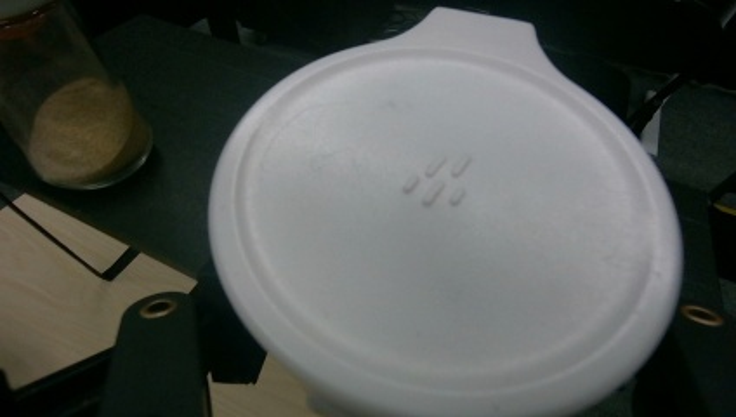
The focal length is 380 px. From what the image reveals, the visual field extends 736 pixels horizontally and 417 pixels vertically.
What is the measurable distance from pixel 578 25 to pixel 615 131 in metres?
1.028

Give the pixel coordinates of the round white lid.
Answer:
(443, 200)

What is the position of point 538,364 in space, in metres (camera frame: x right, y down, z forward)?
(0.026, 0.024, 0.057)

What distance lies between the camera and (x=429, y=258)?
6.6 centimetres

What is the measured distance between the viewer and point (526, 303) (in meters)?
0.062

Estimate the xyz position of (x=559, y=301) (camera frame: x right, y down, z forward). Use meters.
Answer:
(0.032, 0.015, 0.062)

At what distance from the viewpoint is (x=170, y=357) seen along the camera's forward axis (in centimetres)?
6.3

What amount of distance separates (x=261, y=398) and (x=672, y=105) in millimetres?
2588

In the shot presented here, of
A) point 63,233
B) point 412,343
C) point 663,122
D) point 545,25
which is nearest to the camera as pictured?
point 412,343

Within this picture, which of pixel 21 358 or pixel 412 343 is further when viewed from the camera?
pixel 21 358

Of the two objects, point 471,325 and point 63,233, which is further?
point 63,233

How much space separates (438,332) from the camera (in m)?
0.060

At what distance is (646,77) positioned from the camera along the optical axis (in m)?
1.805

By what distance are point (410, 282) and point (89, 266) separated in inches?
18.60

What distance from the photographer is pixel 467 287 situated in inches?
2.50

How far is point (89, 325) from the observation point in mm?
378

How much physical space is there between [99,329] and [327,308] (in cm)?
42.2

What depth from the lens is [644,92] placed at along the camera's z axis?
67.52 inches
